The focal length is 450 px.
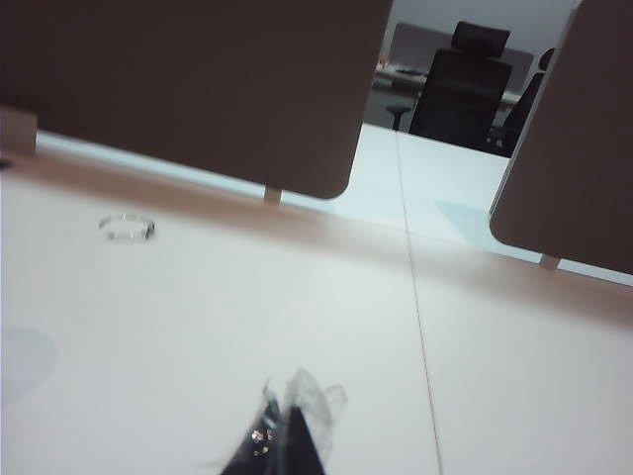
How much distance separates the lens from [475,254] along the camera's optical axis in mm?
628

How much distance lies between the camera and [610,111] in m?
0.54

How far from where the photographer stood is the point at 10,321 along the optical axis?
0.34m

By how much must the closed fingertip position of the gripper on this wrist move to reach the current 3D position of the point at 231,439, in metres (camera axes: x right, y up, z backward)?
(-0.050, -0.091, -0.193)

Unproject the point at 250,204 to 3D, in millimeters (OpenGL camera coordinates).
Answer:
(-105, 48, -631)

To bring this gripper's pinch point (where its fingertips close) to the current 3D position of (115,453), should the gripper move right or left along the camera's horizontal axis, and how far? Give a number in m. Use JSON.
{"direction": "left", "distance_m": 0.114}

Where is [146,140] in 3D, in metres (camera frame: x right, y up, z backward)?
(-0.242, 0.134, -0.614)

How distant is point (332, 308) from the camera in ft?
1.45

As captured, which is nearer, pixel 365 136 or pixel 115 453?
pixel 115 453

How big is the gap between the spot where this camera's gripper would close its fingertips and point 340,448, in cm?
22.7

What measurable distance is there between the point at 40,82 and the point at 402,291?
53.9 cm

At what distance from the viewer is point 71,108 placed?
0.60 meters

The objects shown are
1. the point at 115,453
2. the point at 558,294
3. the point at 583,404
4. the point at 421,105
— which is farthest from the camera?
the point at 421,105

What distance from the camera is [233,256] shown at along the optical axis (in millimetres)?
494

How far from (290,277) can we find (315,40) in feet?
0.94

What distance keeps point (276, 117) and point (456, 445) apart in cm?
43.1

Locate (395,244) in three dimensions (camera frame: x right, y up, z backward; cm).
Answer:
(9.5, -0.8, -60.3)

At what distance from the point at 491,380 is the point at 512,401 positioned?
0.02 metres

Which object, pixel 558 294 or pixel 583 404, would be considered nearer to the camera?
pixel 583 404

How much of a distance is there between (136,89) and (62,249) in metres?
0.25

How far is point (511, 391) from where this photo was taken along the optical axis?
382 millimetres

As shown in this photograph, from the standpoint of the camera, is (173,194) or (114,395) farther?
(173,194)

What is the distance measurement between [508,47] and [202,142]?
3900 mm

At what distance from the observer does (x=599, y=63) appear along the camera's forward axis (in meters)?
0.51

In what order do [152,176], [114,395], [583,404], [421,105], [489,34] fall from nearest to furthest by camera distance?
[114,395], [583,404], [152,176], [489,34], [421,105]

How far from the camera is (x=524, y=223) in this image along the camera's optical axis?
1.991 ft

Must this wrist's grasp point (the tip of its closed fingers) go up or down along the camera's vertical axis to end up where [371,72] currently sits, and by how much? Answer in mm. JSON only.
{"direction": "up", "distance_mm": 240}
